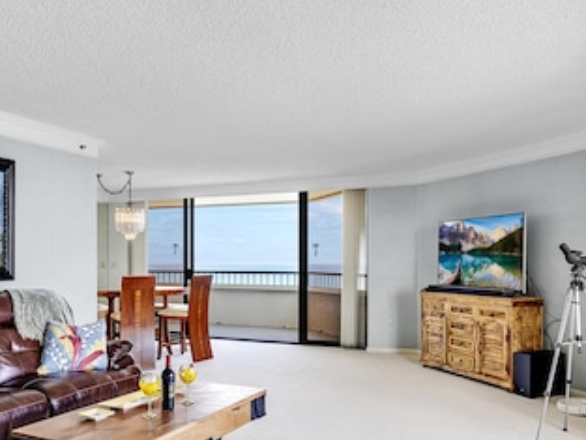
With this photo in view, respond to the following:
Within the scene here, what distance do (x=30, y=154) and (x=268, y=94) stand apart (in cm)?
218

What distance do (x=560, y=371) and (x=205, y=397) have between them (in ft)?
11.6

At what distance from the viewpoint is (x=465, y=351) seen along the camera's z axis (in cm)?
562

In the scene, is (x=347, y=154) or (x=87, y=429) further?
(x=347, y=154)

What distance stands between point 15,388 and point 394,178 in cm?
514

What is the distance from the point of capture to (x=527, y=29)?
2850 millimetres

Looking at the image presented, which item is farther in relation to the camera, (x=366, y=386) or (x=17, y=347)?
(x=366, y=386)

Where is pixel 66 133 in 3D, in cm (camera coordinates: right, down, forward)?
(-198, -74, 487)

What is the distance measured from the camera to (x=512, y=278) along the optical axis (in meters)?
5.51

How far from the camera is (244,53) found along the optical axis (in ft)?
10.3

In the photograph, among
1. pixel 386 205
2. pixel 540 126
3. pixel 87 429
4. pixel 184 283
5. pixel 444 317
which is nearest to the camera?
pixel 87 429

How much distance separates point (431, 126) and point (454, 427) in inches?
96.4

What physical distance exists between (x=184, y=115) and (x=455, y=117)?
214cm

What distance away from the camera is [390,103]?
4.13m

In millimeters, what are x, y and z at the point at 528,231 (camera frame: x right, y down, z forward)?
(2400, 132, 5730)

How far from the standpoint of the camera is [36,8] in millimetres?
2576

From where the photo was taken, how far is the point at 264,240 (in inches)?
407

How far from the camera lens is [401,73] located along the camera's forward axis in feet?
11.4

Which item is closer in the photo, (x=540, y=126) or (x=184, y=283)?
(x=540, y=126)

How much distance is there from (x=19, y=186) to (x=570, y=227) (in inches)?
193

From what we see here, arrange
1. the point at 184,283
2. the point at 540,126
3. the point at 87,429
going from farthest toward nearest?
the point at 184,283
the point at 540,126
the point at 87,429

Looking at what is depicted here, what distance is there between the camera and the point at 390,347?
7171 millimetres

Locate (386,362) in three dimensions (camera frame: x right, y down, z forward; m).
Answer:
(1.11, 1.70, 6.49)
